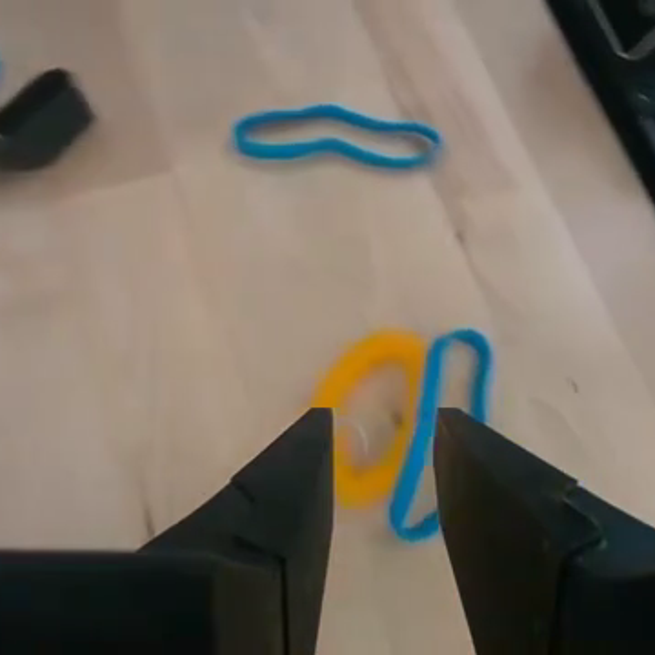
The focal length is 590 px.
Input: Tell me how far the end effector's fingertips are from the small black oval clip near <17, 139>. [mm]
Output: 160
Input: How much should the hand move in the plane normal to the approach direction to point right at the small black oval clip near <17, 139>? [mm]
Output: left: 112, up: 50
